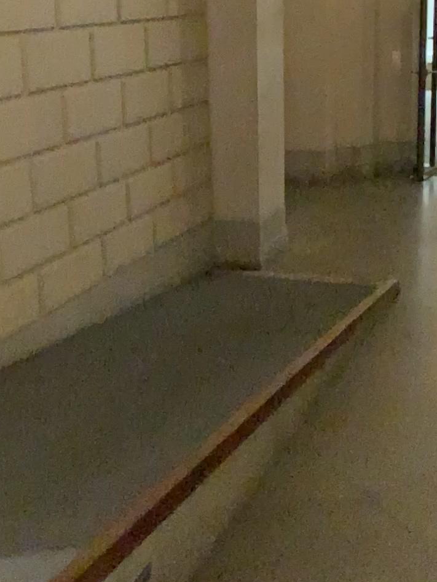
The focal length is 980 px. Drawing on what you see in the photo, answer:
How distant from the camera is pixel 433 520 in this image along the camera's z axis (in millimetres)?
3627

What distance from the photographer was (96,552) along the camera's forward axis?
2638 millimetres

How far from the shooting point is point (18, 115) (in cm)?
436

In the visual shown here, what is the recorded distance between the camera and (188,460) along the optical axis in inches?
128

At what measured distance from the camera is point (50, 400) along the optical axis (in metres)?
3.97

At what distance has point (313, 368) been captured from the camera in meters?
4.56

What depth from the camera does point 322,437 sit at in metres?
4.28

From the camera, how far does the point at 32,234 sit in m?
4.57
